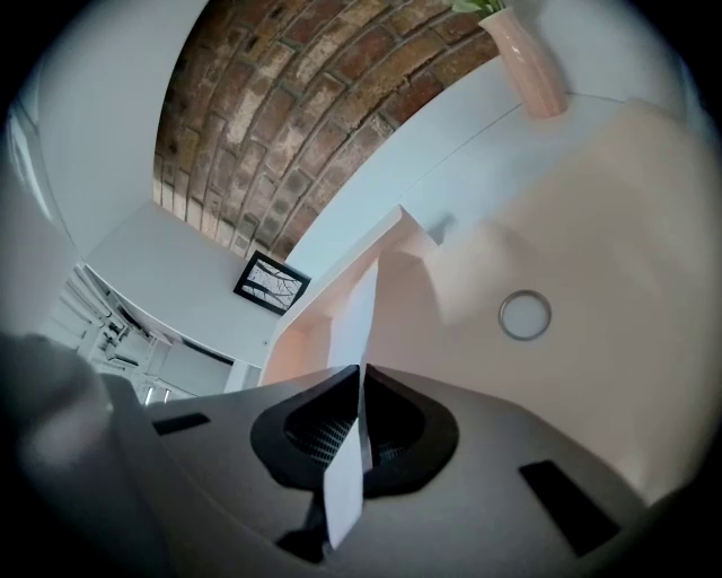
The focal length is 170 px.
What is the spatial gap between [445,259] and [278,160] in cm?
37.9

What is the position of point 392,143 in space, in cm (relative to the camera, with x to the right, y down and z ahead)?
(4.7, -21.5, 21.4)

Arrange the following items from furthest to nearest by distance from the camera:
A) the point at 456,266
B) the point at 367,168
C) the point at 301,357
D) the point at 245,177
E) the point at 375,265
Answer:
the point at 245,177 > the point at 367,168 > the point at 301,357 > the point at 375,265 > the point at 456,266

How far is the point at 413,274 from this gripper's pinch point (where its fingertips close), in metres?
0.096

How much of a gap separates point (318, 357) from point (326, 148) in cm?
36.6

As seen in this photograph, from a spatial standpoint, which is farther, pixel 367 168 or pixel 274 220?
pixel 274 220

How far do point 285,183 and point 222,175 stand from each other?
0.565ft

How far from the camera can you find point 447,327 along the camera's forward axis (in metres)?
0.107

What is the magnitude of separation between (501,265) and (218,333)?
1.481ft

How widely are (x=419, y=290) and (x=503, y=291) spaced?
0.220 ft

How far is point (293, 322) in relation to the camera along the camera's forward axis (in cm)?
17.2

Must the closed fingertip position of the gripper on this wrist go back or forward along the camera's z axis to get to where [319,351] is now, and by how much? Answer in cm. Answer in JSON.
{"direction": "forward", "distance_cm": 8.6}

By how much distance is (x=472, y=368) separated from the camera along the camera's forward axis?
0.268 feet

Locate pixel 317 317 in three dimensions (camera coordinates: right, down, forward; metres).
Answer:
(-0.050, 0.038, 0.188)

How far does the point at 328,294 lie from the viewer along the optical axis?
15.6 cm

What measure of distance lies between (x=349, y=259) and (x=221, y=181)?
0.442m

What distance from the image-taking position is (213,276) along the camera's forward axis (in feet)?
1.076

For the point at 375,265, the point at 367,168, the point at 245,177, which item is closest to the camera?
the point at 375,265

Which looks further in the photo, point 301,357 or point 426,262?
point 301,357

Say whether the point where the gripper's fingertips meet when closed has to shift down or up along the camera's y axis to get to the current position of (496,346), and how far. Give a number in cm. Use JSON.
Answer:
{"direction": "up", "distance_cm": 1.8}

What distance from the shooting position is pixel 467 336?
0.093 metres

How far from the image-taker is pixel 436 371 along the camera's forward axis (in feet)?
0.318

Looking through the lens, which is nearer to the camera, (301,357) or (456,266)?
(456,266)

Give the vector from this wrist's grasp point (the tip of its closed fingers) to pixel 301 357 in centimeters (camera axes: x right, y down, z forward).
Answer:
(-6.3, 3.3, 7.7)

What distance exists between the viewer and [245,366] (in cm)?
77.7

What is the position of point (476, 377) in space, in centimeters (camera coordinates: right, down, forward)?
(6.4, 5.2, 7.7)

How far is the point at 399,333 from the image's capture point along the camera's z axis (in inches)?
5.36
